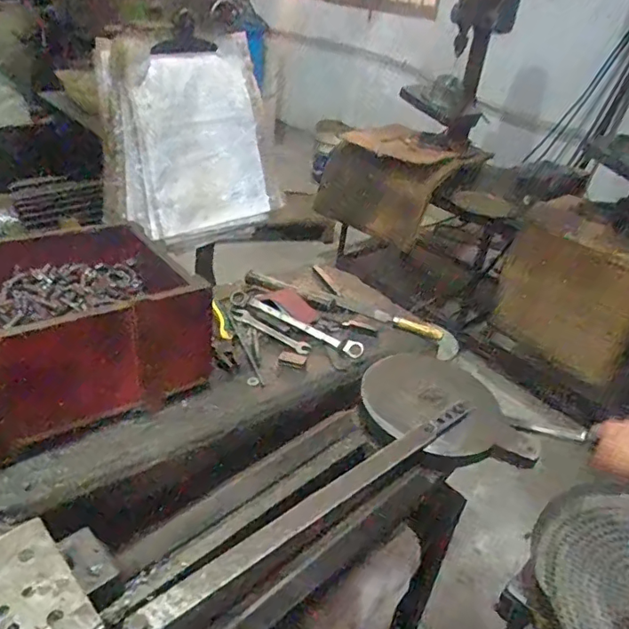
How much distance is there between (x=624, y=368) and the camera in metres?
0.782

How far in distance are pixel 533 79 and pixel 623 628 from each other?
65.8cm

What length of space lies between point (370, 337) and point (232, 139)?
440 mm

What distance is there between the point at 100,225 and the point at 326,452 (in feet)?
1.654

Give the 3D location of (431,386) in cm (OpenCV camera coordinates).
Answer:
(16.0, 9.9, 73.3)

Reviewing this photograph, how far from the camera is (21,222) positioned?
2.769ft

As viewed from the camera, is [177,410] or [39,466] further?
[177,410]

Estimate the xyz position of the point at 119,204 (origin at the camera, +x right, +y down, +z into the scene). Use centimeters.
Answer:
(-31.3, -17.6, 85.6)

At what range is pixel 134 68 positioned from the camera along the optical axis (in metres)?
0.844

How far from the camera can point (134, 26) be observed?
831 mm

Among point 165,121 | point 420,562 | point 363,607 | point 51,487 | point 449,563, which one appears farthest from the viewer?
point 449,563

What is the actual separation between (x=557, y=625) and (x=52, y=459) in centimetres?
63.6

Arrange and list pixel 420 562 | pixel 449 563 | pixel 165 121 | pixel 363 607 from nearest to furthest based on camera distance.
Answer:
pixel 363 607 < pixel 420 562 < pixel 165 121 < pixel 449 563

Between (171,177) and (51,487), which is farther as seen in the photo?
(171,177)

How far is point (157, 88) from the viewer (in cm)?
87.4

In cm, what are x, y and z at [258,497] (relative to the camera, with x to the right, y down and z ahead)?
(-6.5, 21.4, 62.4)

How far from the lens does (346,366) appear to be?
841 mm

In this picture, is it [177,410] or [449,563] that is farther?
[449,563]

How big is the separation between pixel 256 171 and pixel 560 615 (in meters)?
0.831

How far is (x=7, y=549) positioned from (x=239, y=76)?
2.624 feet

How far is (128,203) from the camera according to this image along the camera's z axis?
2.816 ft

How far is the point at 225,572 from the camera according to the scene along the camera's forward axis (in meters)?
0.477

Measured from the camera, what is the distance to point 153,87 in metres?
0.870
